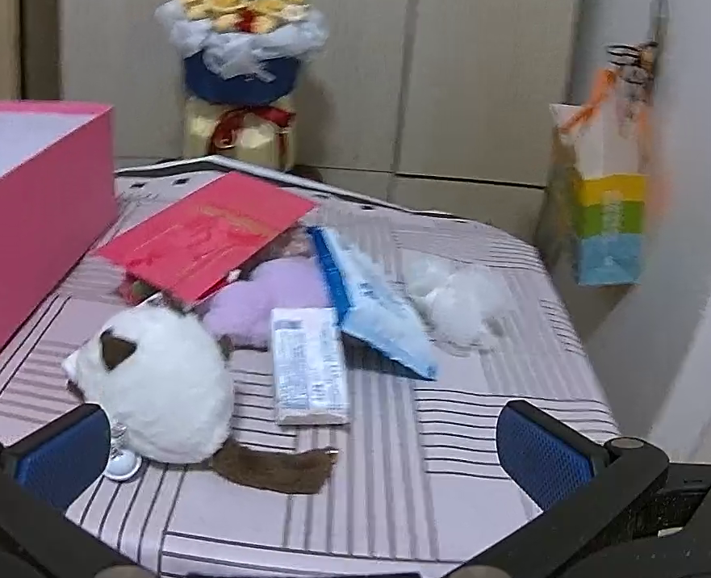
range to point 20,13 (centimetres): 111.4
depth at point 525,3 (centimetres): 108.6
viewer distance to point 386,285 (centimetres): 42.4
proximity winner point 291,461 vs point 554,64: point 291,461
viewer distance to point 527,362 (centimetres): 43.1
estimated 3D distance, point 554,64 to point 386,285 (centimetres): 94.8
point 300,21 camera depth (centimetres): 87.0
